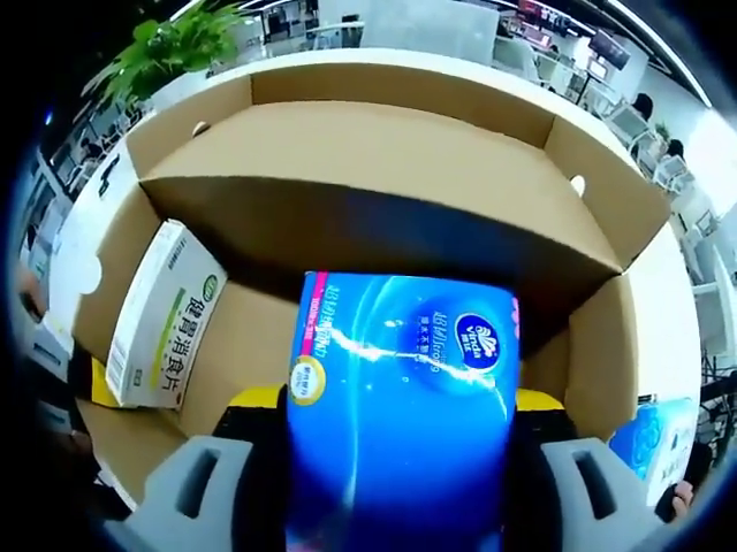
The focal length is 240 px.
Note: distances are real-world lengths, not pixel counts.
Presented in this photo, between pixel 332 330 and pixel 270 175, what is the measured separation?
0.065 m

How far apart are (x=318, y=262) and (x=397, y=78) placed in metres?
0.160

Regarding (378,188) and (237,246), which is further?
(237,246)

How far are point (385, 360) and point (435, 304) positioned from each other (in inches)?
1.16

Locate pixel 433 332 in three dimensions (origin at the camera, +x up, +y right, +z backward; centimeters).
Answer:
(-1.9, 1.8, -8.7)

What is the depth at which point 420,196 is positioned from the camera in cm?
7.6

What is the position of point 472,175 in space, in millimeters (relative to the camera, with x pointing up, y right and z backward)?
(45, 37, -91)

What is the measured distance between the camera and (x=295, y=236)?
106 millimetres

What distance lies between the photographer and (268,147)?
0.096m

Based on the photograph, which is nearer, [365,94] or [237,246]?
[237,246]

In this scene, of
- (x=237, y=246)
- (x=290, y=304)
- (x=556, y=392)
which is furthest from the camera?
(x=290, y=304)

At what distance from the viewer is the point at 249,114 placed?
0.472 feet

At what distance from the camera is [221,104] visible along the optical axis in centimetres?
13.1

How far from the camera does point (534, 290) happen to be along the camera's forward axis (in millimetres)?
96

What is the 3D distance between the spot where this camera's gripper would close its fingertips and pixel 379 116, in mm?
166

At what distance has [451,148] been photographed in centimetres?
10.9

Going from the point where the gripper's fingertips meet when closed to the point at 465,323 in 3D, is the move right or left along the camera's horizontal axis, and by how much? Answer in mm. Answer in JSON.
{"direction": "right", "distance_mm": 19}

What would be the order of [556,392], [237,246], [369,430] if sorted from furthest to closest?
[237,246], [556,392], [369,430]

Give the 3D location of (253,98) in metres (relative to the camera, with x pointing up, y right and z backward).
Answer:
(0.183, -0.131, -0.162)

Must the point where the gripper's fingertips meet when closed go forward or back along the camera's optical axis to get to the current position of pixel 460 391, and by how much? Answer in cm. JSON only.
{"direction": "back", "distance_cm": 5.1}

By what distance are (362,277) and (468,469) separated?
0.087 m

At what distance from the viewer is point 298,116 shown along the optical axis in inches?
5.18

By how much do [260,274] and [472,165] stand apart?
0.142 meters

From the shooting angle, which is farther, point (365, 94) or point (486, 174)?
point (365, 94)

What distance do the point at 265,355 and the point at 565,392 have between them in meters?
0.174

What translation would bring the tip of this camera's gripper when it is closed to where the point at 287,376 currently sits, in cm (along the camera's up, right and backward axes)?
(-0.3, -7.2, -0.4)

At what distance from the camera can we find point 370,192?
7.7cm
